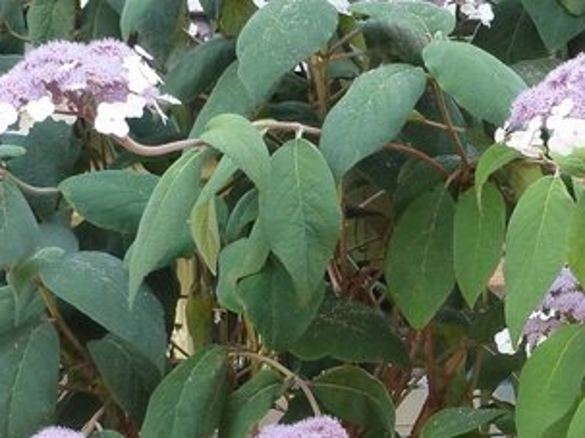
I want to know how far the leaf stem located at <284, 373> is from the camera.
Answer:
Around 234 centimeters.
